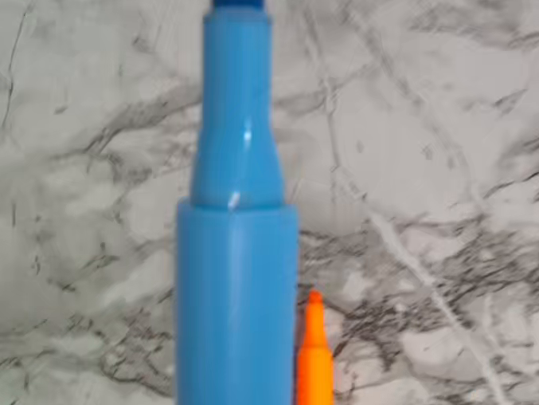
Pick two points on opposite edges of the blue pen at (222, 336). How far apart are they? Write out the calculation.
True span ~ 1.3 cm
Edges: (176, 335), (292, 338)
Apparent span = sqrt((292 - 176)**2 + (338 - 335)**2) = 116 px
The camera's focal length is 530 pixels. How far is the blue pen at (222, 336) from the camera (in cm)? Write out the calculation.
Depth = focal length * true span / apparent span = 530 * 1.3 / 116 = 5.9 cm
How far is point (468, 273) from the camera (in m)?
0.253
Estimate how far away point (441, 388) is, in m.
0.238
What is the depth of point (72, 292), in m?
0.261
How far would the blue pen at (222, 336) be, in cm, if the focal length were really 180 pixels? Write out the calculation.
Depth = focal length * true span / apparent span = 180 * 1.3 / 116 = 2.0 cm
